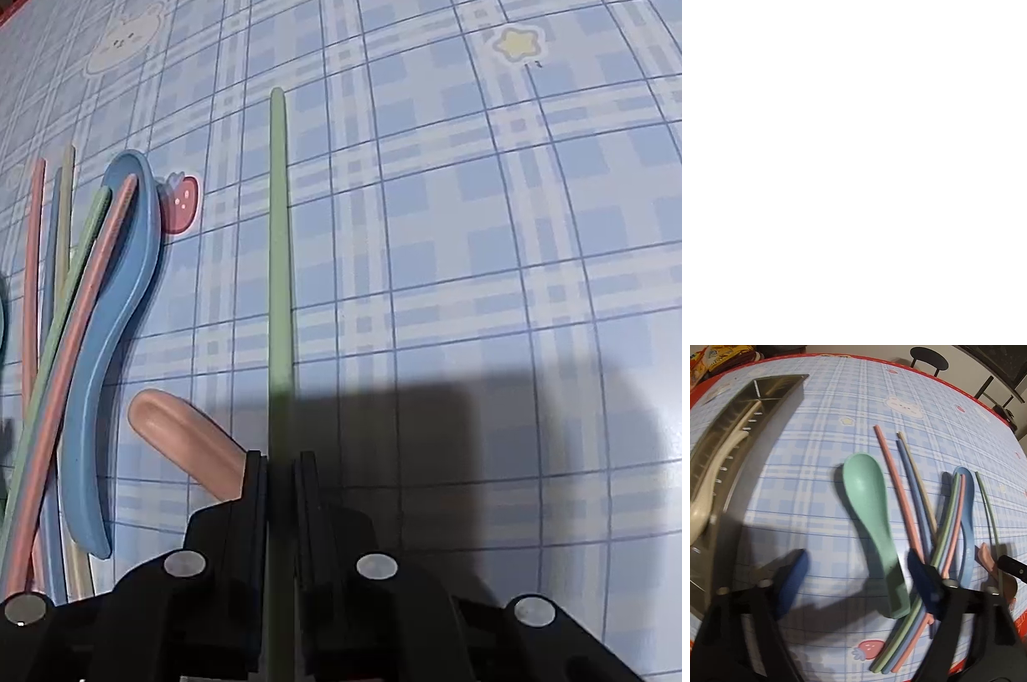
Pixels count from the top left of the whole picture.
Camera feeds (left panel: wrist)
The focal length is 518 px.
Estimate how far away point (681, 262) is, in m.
0.09
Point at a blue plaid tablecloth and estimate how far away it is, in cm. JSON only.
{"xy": [572, 193], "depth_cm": 11.2}
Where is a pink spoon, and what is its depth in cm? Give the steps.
Pixel: (189, 436)
Endpoints: (173, 463), (210, 418)
Apparent span = √((210 - 173)² + (463 - 418)²) = 58 px
Real span ≈ 1.7 cm
Distance from the camera = focal length × real span / apparent span = 518 × 1.7 / 58 = 15.2 cm
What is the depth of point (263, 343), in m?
0.15
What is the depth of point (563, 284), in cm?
11.0
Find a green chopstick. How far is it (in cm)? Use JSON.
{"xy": [277, 243], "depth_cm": 15.7}
